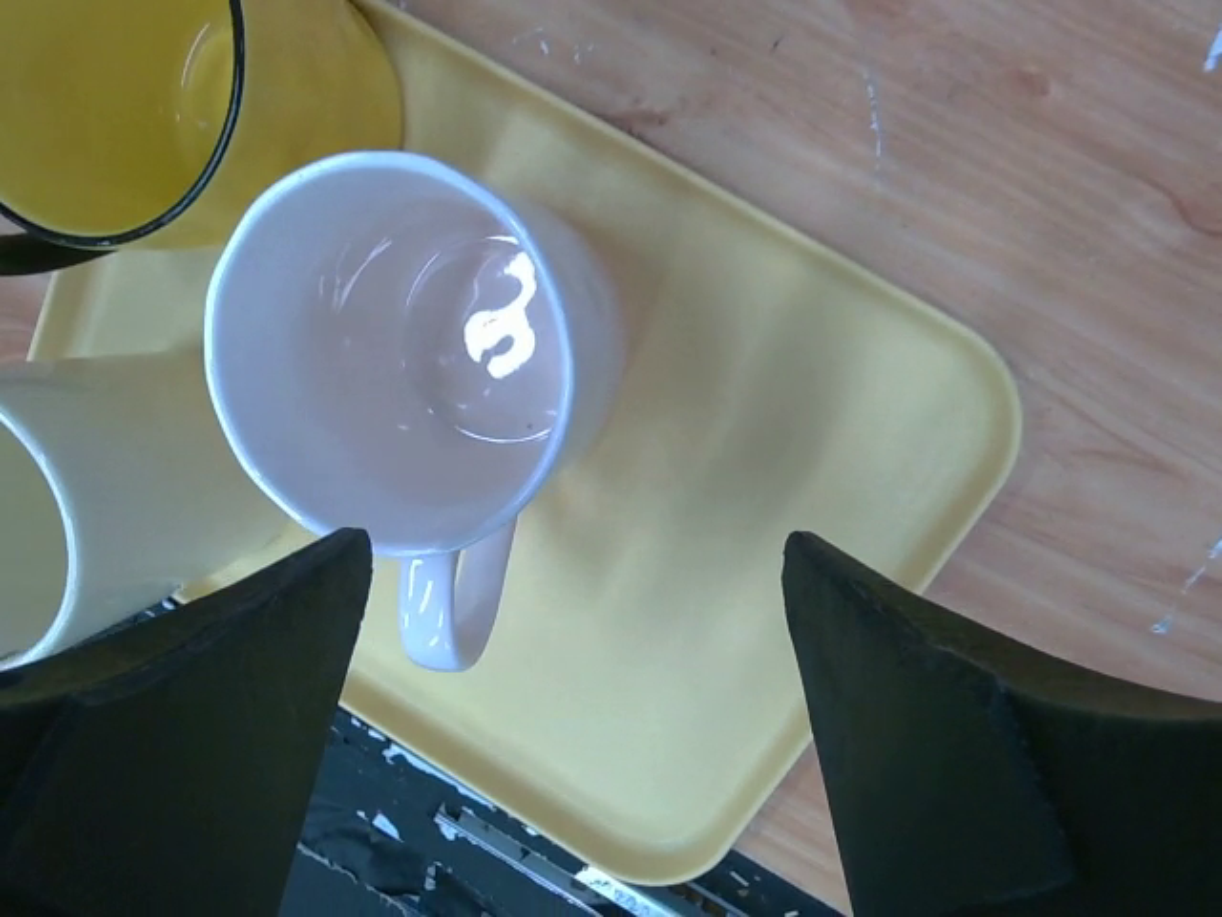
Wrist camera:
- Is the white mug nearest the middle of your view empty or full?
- The white mug looks empty.
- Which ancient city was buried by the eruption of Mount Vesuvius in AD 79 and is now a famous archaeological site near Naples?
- The Roman city of Pompeii was buried by that eruption.
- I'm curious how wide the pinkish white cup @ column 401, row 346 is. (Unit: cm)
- 8.7 centimetres
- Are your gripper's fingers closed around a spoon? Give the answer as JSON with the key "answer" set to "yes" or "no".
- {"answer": "no"}
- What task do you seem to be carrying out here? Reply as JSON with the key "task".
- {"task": "handling mugs on a yellow tray"}
